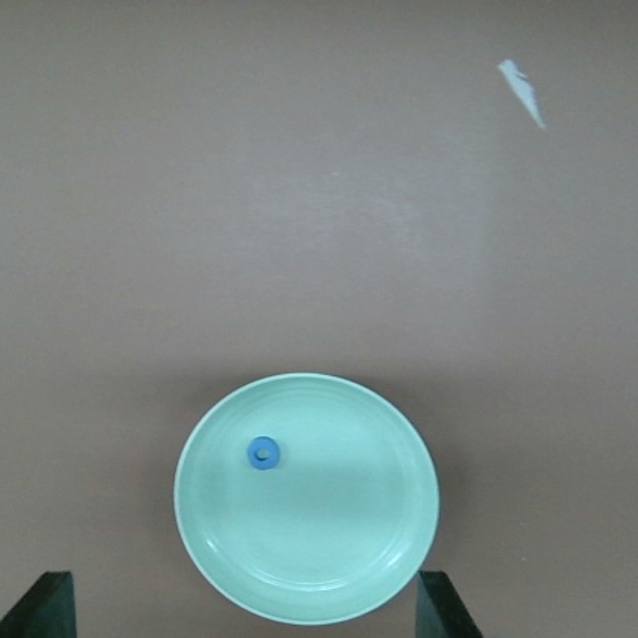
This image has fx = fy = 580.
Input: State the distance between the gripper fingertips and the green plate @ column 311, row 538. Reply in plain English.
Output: About 12.0 inches from the green plate @ column 311, row 538.
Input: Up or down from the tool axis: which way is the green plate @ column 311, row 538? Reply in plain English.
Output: You'd move down.
